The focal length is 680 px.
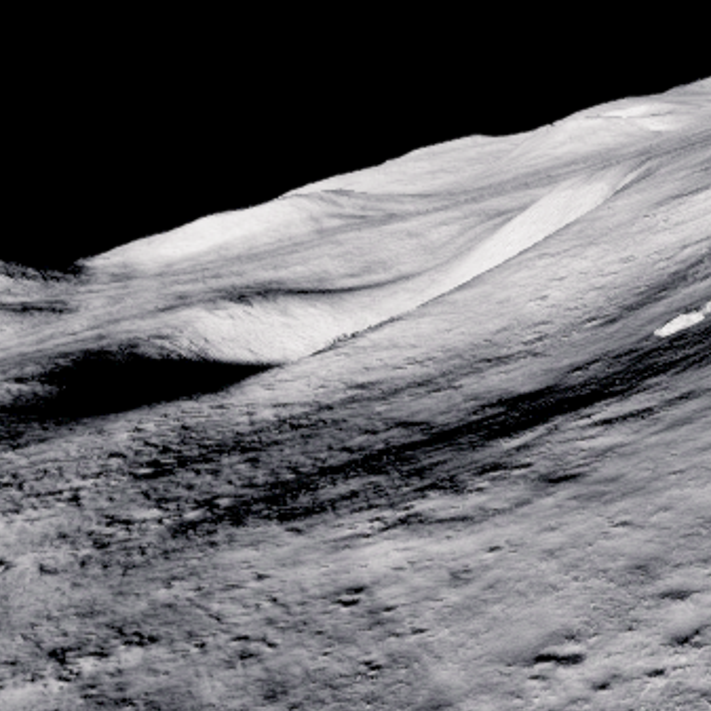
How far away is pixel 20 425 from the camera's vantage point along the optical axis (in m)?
71.5

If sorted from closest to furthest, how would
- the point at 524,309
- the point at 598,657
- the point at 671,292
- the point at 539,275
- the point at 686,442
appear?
the point at 598,657 < the point at 686,442 < the point at 671,292 < the point at 524,309 < the point at 539,275

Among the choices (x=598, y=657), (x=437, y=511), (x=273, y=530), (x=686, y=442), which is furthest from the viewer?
(x=273, y=530)

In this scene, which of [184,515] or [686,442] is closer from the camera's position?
[686,442]

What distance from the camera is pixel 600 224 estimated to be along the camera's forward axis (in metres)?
57.6

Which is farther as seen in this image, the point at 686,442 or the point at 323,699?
the point at 686,442

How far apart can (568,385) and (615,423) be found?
8.06 metres

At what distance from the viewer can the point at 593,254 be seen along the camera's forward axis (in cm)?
5146

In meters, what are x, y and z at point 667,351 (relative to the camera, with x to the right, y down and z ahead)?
(10.89, -0.22, 22.52)

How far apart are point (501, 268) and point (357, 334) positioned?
45.5ft

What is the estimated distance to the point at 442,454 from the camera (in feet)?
76.8

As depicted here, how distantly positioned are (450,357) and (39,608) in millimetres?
28291

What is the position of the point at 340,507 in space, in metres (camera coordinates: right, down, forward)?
(-0.45, 5.10, 22.44)

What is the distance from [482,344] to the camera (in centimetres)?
4476

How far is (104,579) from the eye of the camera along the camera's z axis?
2448 cm

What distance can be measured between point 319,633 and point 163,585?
9184 millimetres

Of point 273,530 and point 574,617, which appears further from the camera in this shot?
point 273,530

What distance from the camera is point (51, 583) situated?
26260mm

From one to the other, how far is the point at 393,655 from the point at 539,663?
3274mm

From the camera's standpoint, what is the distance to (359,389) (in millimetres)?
45534

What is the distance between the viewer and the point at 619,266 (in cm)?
4557

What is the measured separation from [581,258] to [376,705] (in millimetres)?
46839

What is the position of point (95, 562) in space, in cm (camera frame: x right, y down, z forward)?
(-977, 806, 2699)
